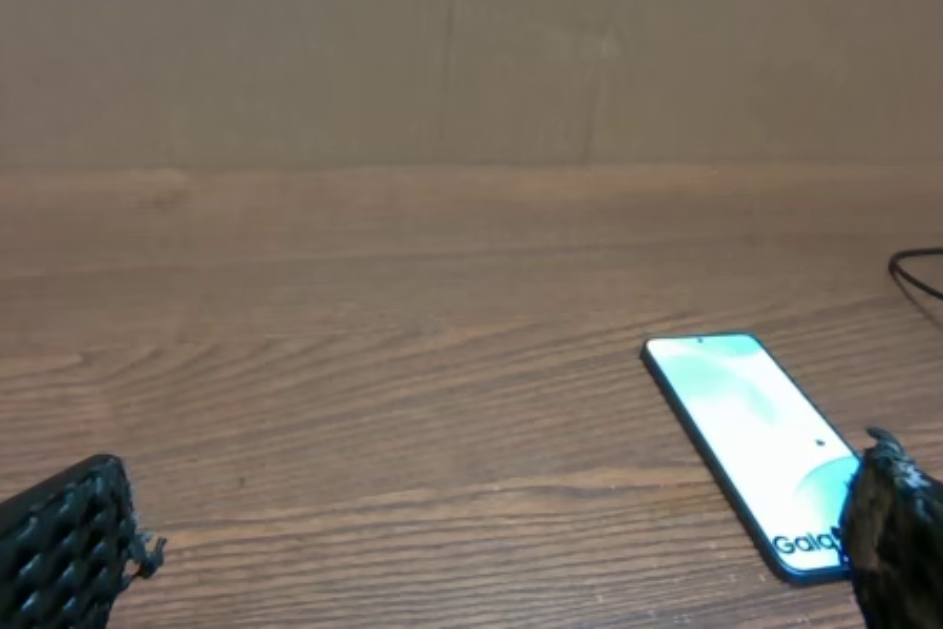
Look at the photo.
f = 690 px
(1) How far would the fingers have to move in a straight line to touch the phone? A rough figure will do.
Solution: 287mm
